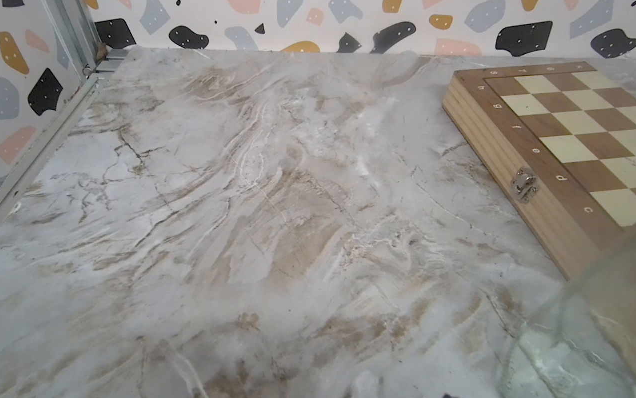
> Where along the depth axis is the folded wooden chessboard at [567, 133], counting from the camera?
~10.6 inches.
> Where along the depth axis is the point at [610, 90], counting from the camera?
~12.3 inches.
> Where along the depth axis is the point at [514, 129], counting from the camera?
~10.6 inches.
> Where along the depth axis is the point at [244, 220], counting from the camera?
~9.1 inches.
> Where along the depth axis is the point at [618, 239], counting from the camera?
~7.9 inches.
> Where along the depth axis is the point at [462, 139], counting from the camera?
~12.2 inches.
